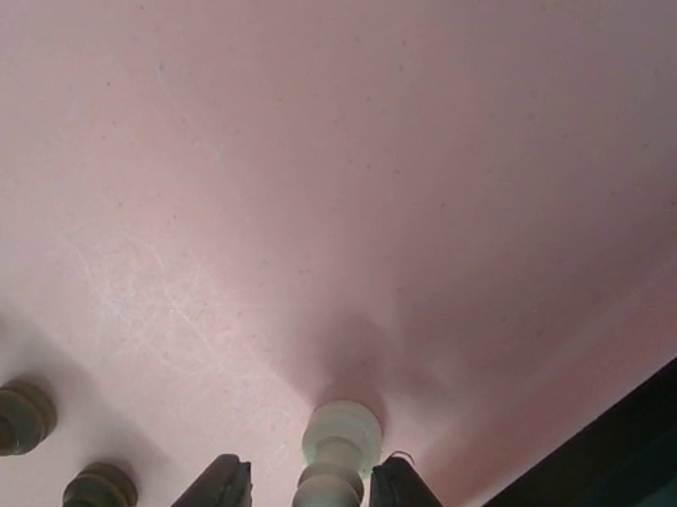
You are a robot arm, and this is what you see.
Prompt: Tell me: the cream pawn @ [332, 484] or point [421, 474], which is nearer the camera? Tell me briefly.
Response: The cream pawn @ [332, 484], I think.

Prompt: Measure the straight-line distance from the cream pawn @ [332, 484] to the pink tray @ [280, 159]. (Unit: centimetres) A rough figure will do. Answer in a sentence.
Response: The distance is about 6 centimeters.

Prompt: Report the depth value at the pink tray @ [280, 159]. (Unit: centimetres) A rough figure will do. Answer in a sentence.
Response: It's 10 centimeters away.

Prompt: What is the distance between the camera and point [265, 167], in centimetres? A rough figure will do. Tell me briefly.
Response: Roughly 10 centimeters.

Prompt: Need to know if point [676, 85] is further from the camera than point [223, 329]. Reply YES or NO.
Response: NO

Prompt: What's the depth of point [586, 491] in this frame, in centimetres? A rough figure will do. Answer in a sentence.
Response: That's 10 centimeters.

